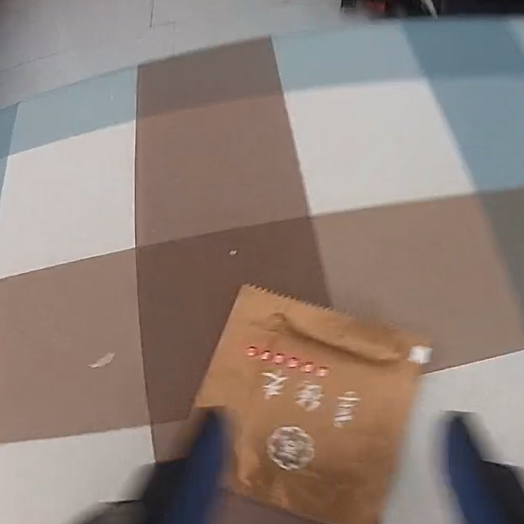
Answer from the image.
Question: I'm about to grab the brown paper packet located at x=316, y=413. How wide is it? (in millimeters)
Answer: about 64 mm

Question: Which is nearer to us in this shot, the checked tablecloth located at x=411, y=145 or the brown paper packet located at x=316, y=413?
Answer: the brown paper packet

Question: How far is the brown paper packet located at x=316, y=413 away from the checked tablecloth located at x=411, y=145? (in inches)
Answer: about 4.4 in

